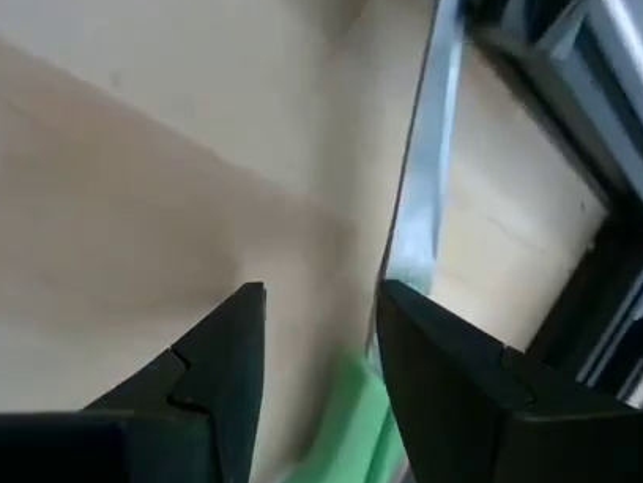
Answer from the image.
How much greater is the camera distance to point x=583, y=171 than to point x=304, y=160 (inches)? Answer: 2.7 inches, approximately.
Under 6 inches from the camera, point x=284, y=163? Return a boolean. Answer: True
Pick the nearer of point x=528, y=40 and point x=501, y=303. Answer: point x=528, y=40
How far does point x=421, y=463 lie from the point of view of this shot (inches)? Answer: I'd estimate 3.4 inches.
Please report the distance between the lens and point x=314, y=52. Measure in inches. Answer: That's 3.9 inches.
